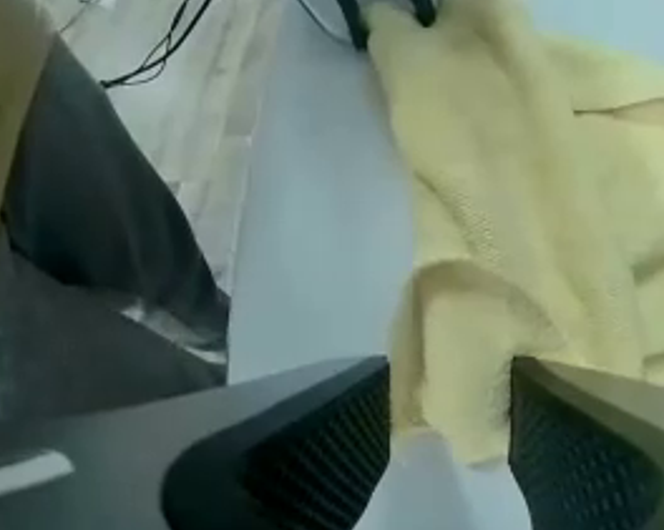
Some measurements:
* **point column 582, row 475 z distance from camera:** 7.0 cm
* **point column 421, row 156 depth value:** 13.1 cm
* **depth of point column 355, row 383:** 10.4 cm
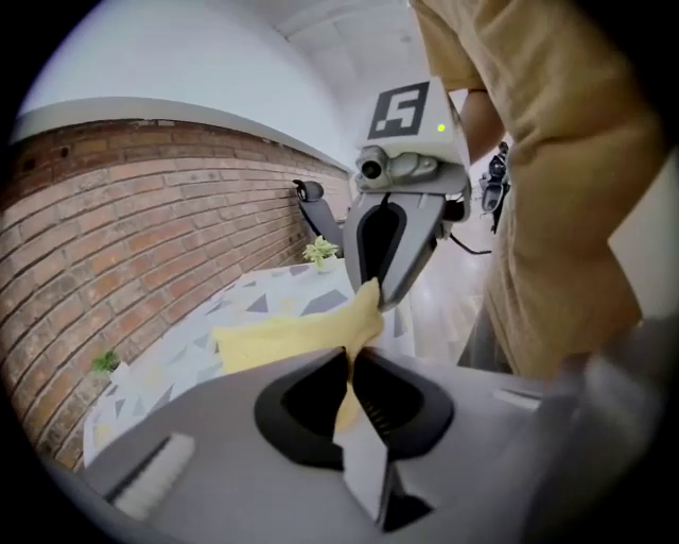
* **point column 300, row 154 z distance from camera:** 113.8 cm
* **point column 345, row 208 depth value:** 214.5 cm
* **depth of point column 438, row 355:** 79.4 cm
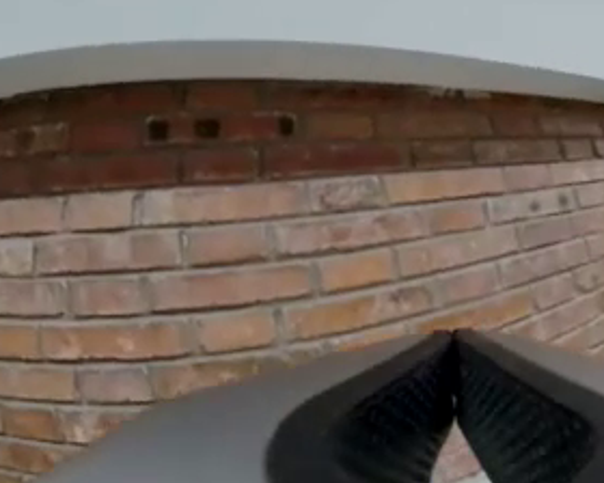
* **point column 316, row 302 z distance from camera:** 48.5 cm
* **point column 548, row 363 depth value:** 7.0 cm
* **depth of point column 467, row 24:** 38.2 cm
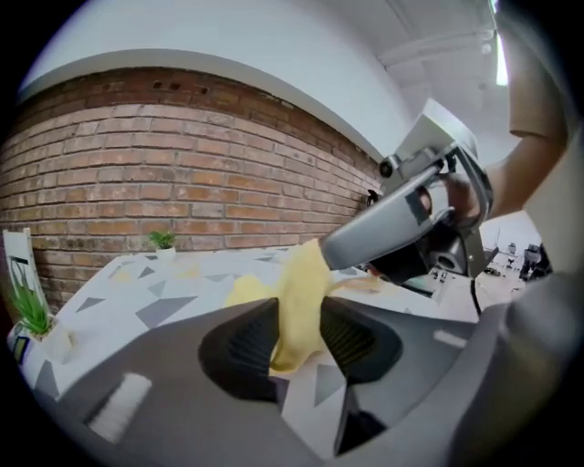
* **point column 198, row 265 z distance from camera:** 35.4 cm
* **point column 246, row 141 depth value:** 46.8 cm
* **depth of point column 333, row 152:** 73.1 cm
